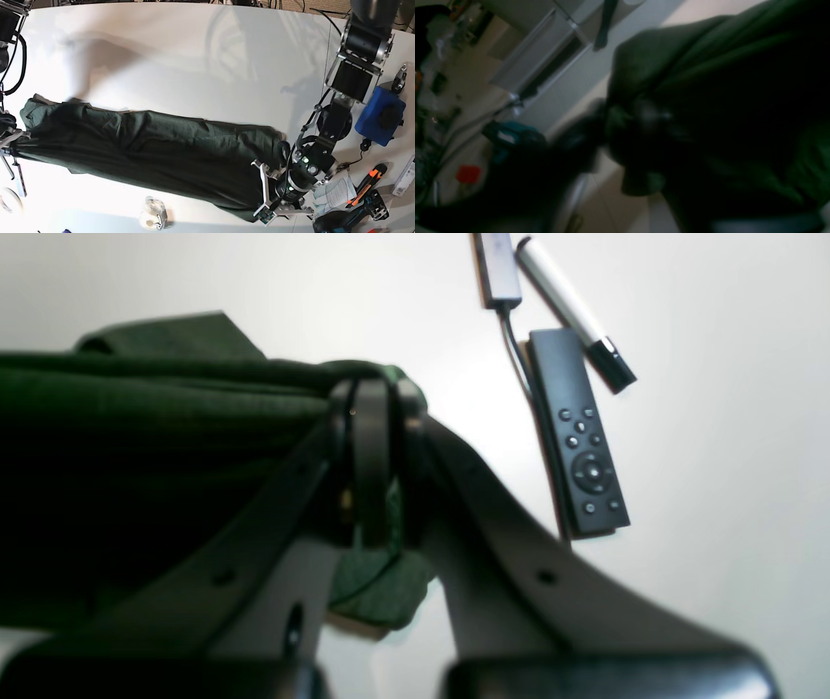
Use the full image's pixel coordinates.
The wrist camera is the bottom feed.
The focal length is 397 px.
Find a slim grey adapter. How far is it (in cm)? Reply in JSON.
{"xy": [493, 243], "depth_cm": 32.2}
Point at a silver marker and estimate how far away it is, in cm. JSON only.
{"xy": [571, 312], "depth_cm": 31.2}
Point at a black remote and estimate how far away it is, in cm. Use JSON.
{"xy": [577, 430], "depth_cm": 28.4}
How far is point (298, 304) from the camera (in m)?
0.294
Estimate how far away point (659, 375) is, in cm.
32.1
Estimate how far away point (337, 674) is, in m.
0.228
